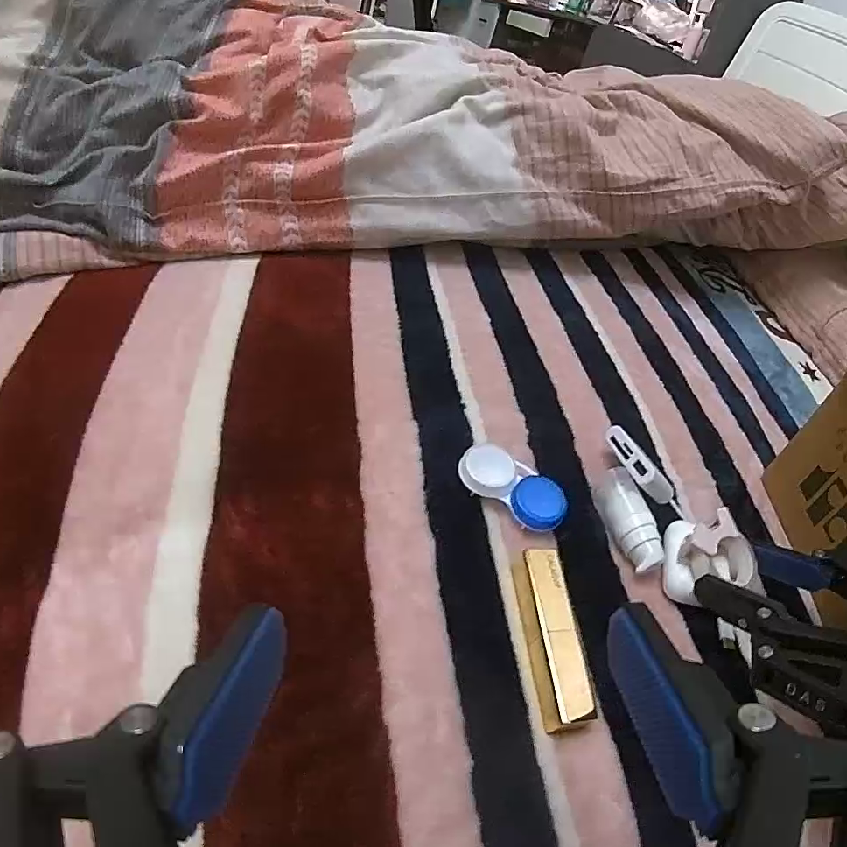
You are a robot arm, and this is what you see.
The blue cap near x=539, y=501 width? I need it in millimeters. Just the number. 30
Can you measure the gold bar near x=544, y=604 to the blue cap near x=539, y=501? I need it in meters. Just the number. 0.059
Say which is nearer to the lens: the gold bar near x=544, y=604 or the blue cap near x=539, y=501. gold bar
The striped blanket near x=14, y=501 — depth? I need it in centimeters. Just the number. 20.2
